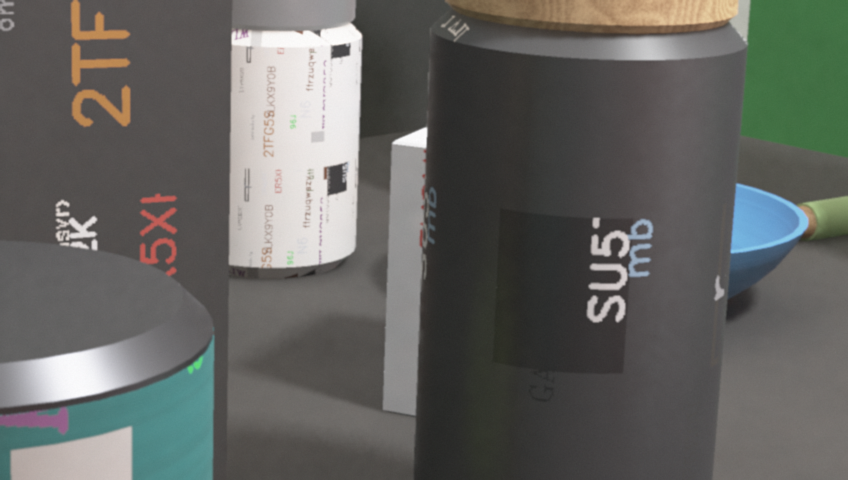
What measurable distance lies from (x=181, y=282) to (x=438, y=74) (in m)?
0.076

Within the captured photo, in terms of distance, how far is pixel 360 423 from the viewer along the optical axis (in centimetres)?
56.0

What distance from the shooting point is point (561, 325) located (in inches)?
16.42

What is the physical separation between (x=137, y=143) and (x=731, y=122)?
0.133 m

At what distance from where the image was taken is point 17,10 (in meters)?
0.406

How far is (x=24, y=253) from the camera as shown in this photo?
0.270 metres

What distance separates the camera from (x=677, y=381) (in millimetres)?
428

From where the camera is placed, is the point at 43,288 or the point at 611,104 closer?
the point at 43,288

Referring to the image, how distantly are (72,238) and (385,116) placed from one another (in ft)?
2.057

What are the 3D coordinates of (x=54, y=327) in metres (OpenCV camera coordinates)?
(-0.046, 0.011, 0.237)

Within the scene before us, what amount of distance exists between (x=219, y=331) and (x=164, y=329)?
0.676 ft

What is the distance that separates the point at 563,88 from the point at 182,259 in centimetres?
9.8

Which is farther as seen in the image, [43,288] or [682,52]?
[682,52]

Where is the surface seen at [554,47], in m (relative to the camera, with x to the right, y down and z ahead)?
(0.028, -0.041, 0.404)

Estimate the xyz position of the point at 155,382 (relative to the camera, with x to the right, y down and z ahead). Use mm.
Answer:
(-33, 18, 233)

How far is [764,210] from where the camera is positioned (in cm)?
71.9

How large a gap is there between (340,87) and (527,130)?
0.294m

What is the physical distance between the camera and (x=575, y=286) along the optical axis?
415 millimetres

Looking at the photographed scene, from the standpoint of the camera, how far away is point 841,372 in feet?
2.047

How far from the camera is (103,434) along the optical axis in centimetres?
22.7
